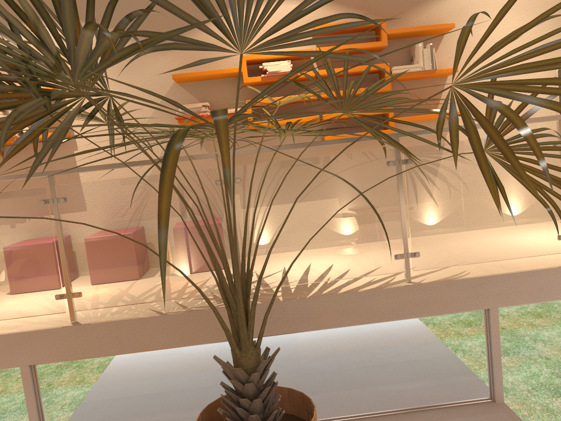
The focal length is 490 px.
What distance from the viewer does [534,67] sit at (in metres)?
1.39

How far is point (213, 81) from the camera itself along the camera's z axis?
4.13 m

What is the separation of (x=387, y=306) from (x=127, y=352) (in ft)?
5.06

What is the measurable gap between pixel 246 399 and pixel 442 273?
1.55 meters

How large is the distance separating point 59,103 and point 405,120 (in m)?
2.91

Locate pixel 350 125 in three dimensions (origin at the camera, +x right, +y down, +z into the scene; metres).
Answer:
(0.61, -0.74, 4.22)

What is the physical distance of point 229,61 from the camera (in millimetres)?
4118

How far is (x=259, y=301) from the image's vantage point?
2877mm

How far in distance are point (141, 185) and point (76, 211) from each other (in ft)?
1.30

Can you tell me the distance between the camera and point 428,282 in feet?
9.47

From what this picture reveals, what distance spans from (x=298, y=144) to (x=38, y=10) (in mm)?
1518

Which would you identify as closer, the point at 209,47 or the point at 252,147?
the point at 209,47

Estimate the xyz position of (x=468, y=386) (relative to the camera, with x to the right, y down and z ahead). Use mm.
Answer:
(1160, 1086, 2996)

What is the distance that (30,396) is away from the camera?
2.83 metres

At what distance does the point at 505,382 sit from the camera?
9.86 ft

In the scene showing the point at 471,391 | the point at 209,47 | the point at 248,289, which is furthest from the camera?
the point at 471,391

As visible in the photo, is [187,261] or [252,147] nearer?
[187,261]

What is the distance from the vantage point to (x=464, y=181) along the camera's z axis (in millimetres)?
2860

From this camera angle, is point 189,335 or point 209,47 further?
point 189,335

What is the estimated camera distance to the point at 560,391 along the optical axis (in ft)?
9.94

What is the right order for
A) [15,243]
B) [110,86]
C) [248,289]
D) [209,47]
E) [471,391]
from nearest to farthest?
1. [209,47]
2. [248,289]
3. [15,243]
4. [471,391]
5. [110,86]

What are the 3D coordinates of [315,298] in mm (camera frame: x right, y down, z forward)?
(204, 516, 2852)

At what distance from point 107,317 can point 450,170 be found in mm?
2207
